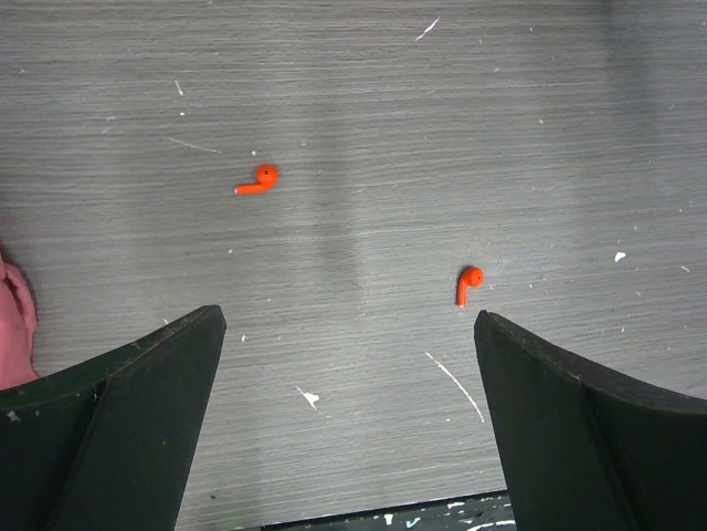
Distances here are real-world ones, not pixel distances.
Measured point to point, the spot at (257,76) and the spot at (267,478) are 11.8 inches apart.
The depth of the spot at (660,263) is 14.4 inches.
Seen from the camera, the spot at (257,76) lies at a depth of 12.1 inches.
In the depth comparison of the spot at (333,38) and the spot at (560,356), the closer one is the spot at (560,356).
